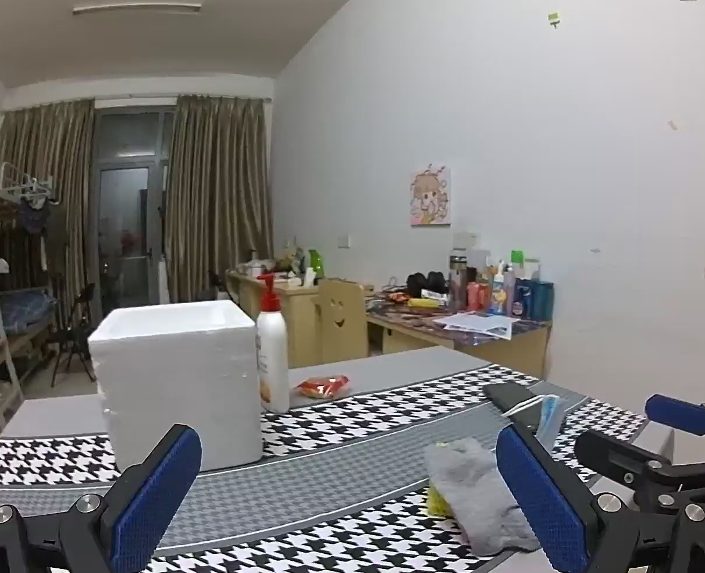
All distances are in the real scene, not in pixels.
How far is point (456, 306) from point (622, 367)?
0.717 metres

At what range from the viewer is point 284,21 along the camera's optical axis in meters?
2.645

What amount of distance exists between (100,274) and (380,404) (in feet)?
12.747

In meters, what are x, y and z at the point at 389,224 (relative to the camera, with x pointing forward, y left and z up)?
(2.131, -0.221, 0.372)

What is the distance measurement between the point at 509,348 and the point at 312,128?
2640 mm

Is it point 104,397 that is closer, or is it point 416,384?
point 104,397

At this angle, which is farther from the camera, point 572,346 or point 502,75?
point 502,75

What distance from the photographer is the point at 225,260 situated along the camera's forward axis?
12.364 feet

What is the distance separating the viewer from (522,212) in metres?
1.335

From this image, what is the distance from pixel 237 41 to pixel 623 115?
345.5 cm

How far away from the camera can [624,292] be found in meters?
0.969

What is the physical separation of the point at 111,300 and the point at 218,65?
2879 mm

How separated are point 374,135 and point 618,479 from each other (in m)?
2.349

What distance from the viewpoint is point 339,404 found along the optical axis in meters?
0.528

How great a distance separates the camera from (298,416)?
482 mm

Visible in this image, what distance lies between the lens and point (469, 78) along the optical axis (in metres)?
1.490

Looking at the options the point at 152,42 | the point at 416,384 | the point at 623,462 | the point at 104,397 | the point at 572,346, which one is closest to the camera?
the point at 623,462

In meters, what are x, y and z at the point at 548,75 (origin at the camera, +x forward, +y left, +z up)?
(1.128, -0.800, 0.890)

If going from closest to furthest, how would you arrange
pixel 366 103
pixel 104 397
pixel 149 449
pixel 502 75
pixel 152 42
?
1. pixel 104 397
2. pixel 149 449
3. pixel 502 75
4. pixel 366 103
5. pixel 152 42

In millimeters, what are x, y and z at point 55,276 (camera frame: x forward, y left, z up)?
(2650, 2927, 188)

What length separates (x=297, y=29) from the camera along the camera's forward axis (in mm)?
2801

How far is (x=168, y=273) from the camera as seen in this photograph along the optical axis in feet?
11.334

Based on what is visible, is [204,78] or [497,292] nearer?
[497,292]
